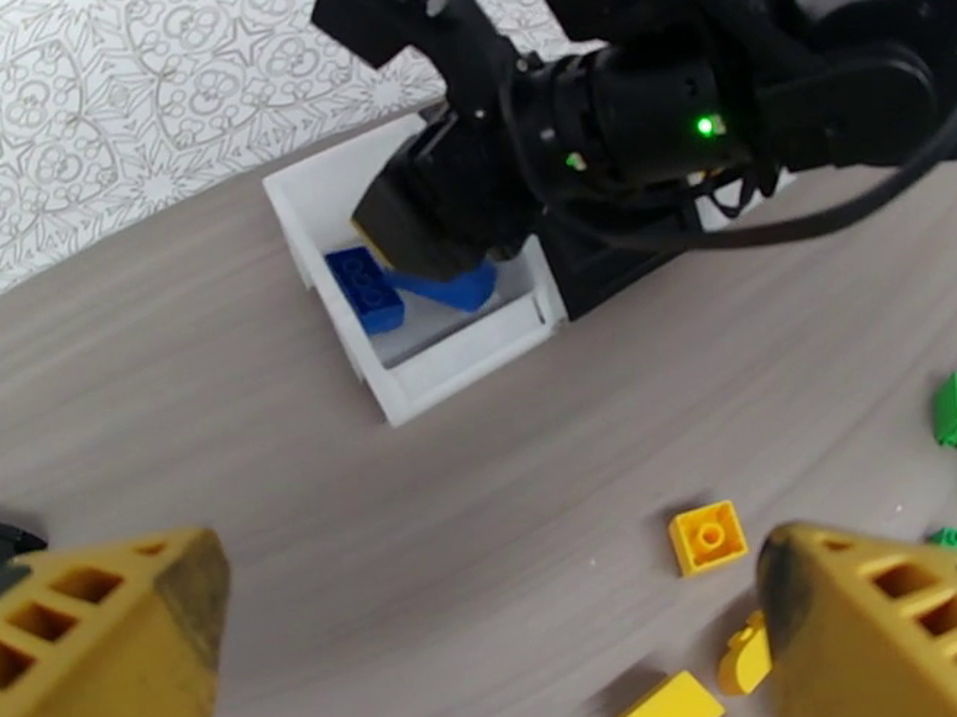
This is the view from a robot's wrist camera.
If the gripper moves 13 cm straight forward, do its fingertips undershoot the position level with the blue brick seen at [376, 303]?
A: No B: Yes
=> B: Yes
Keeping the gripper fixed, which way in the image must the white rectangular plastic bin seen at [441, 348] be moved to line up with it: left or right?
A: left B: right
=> B: right
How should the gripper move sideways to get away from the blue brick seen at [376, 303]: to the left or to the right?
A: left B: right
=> B: right
